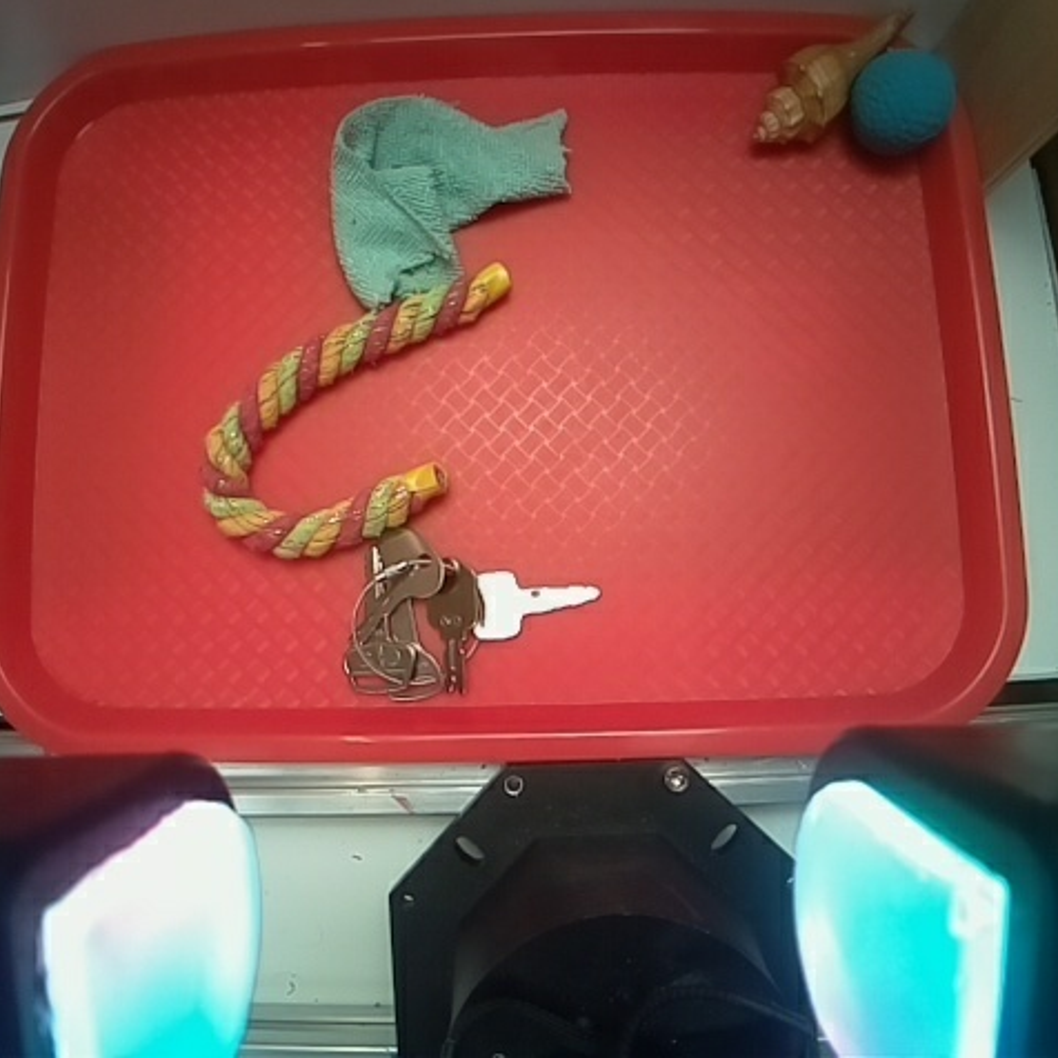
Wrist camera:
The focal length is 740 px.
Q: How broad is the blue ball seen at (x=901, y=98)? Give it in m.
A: 0.040m
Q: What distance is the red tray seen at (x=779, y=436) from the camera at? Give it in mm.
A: 287mm
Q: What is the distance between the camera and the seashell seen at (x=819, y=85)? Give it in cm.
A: 27.1cm
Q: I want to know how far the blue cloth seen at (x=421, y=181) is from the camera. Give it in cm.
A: 28.3cm
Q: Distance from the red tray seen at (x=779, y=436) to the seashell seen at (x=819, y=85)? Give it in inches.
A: 5.4in
